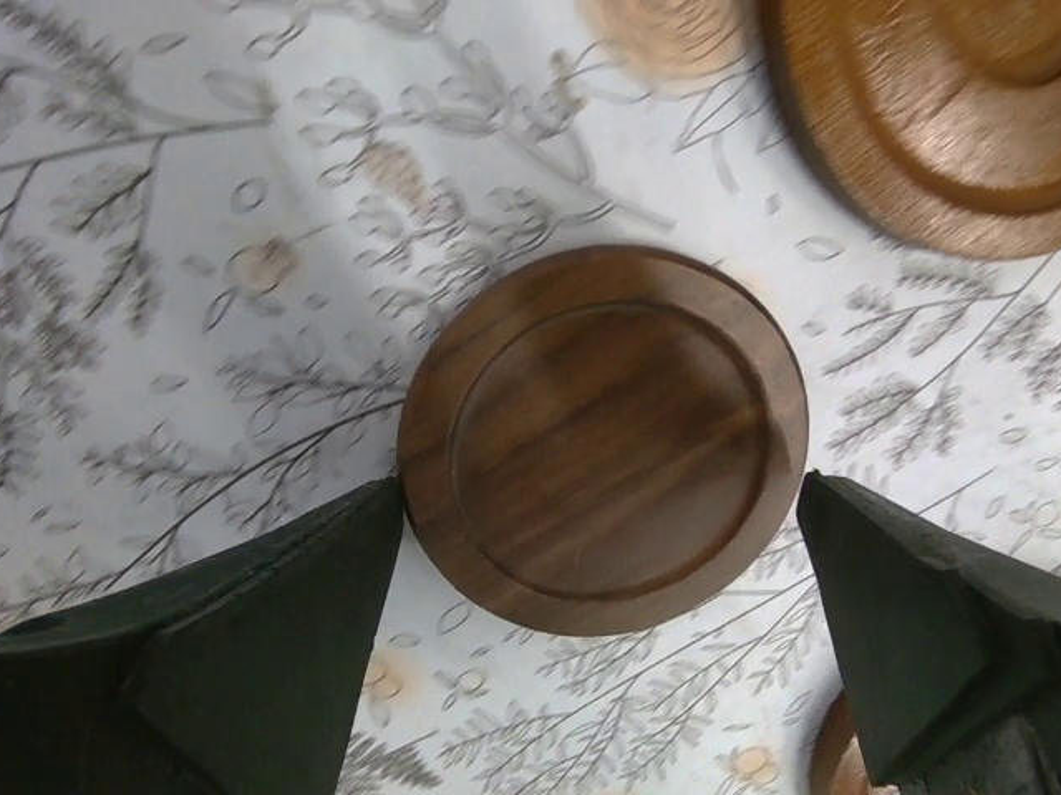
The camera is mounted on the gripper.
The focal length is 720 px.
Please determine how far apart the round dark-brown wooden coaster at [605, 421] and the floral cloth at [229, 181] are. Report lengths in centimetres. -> 8.3
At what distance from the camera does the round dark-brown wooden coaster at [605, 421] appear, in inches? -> 5.9
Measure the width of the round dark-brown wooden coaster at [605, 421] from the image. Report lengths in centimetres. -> 8.8
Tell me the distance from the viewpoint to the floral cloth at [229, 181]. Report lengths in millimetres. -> 126
